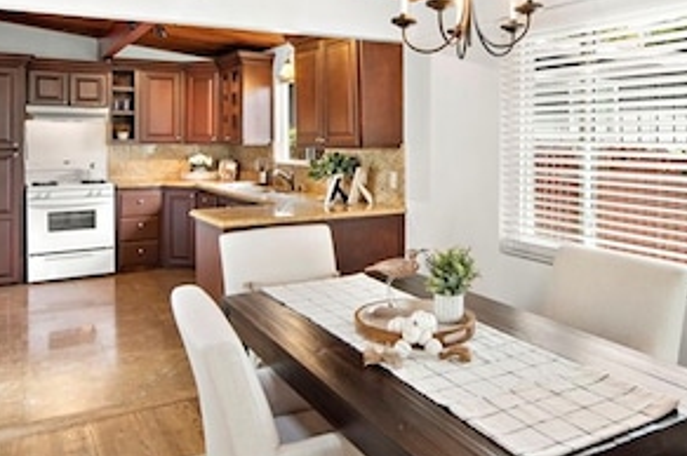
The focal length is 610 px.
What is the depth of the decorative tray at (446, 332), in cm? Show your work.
Edge pixels: (354, 318), (475, 324)
Physical size ≈ 36.8 cm
Apparent size = √((475 − 354)² + (324 − 318)²) = 121 px
Depth = focal length × physical size / apparent size = 610 × 36.8 / 121 = 185.5 cm
